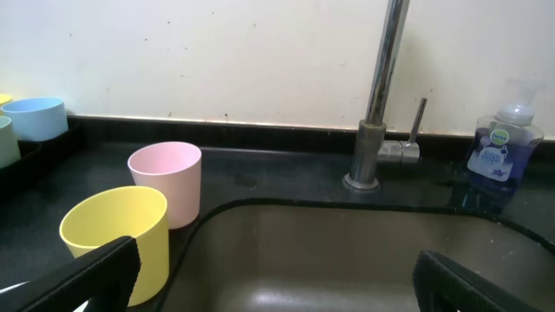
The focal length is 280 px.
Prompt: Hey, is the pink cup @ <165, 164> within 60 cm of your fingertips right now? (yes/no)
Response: yes

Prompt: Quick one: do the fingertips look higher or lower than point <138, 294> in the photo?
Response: The fingertips are higher in the photo.

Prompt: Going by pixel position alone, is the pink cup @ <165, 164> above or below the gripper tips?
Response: The pink cup @ <165, 164> appears above the gripper tips in the image.

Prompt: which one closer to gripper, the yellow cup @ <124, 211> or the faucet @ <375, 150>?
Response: The yellow cup is closer.

